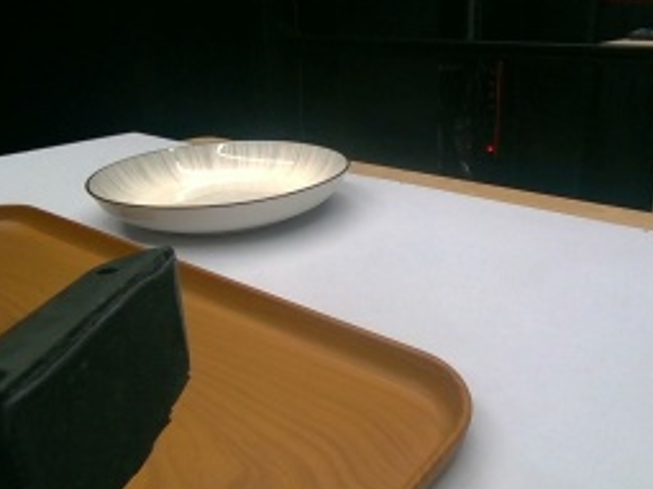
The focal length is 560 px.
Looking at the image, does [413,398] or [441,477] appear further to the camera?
[413,398]

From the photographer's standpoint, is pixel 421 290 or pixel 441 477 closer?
pixel 441 477

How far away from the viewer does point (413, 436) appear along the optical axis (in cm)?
18.6

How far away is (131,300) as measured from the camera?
0.076 metres

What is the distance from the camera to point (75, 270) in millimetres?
329

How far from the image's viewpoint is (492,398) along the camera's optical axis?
0.205 m

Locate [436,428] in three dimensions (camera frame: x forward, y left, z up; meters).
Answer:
(0.188, -0.038, -0.063)

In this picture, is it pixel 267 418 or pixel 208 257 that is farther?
pixel 208 257

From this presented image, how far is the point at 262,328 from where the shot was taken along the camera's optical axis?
0.257 meters

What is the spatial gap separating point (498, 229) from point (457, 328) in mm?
135

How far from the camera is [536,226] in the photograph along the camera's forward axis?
0.363 meters

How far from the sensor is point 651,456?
0.561 ft

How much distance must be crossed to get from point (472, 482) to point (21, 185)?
465 millimetres

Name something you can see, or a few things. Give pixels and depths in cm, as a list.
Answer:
- plate [221,183]: 47.2 cm

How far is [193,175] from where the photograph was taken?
478 mm

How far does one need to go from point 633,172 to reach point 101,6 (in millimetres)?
1498

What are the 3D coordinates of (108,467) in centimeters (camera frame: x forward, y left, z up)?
(7.3, 2.6, -2.7)

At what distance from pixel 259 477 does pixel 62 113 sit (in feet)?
3.052
